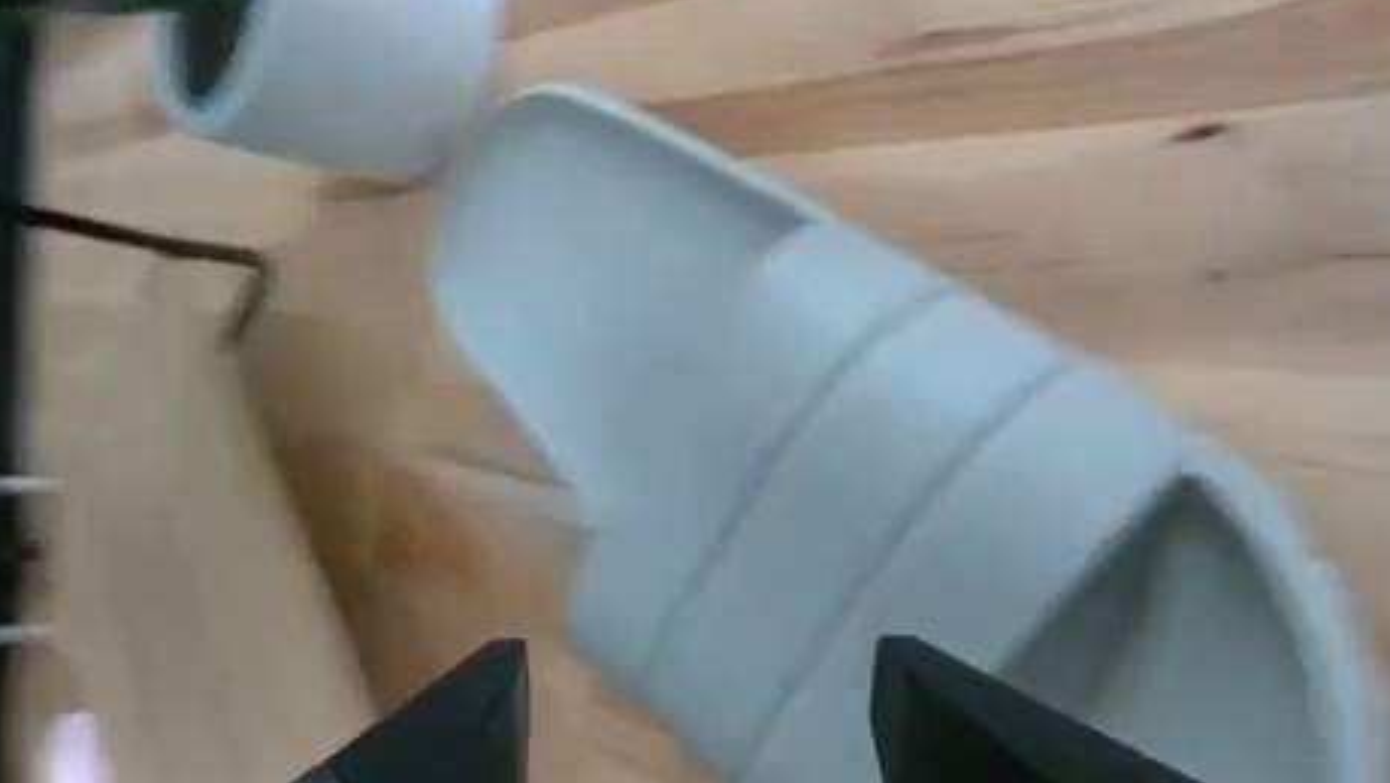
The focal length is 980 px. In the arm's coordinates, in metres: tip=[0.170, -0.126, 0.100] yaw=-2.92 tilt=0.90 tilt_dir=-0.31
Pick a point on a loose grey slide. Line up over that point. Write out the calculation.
Loose grey slide: pixel (905, 539)
Going straight down, the gripper lands at: (1050, 635)
Error right in the picture ≈ -0.010 m
Error up in the picture ≈ 0.016 m
Picture right, in the arm's axes = (cos(yaw), sin(yaw)) = (cos(-2.92), sin(-2.92)) = (-0.976, -0.220)
Picture up, in the arm's axes = (-sin(yaw), cos(yaw)) = (0.220, -0.976)
Move = error right × picture right + error up × picture up = -0.010 × (-0.976, -0.220) + 0.016 × (0.220, -0.976) = (0.013, -0.013) m
New position = tip + move = (0.170, -0.126) + (0.013, -0.013) = (0.183, -0.139) m
Distance to move = √(0.013² + (-0.013)²) = 0.018 m
Lined up already (within 0.02 m)? 0.018 < 0.02, so yes
